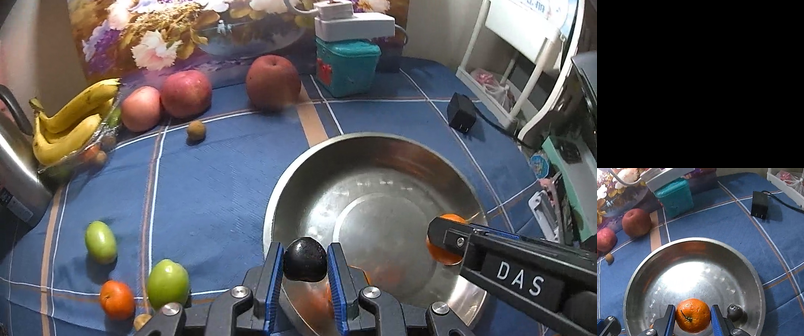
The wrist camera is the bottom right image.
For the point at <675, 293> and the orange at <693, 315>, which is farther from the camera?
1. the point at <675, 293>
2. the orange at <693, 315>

1.

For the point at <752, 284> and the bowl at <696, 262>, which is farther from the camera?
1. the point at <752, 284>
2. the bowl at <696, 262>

2.

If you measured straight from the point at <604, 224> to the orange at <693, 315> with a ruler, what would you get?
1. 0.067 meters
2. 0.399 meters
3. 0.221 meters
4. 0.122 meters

2.

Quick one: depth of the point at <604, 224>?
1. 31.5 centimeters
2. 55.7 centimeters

1.

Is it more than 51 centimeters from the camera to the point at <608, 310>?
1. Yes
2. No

2.

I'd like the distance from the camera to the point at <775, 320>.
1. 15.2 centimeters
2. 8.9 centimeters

1.

